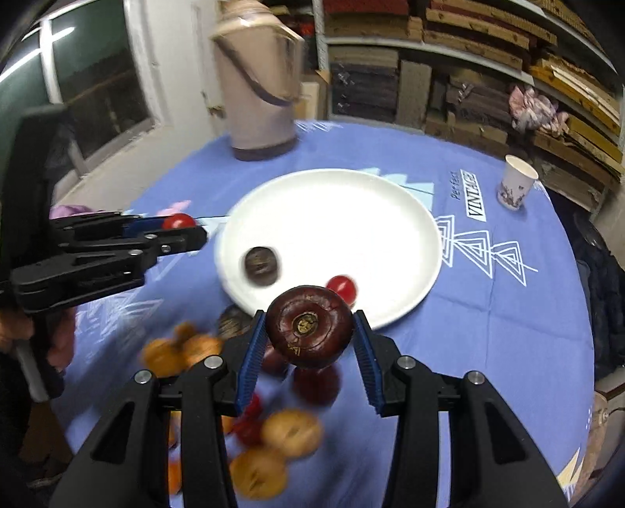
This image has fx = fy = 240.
[request] If I'm looking through this camera, how far away is the spot at (359, 381)? Tell me briefly.
[reply] Roughly 188 mm.
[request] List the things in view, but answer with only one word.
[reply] Objects
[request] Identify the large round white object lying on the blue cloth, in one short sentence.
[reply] It is a plate.
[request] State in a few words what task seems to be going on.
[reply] Placing fruit on a plate
[request] From where this photo was taken, how far away is the spot at (309, 326)? Answer in a sentence.
[reply] It's about 109 mm away.
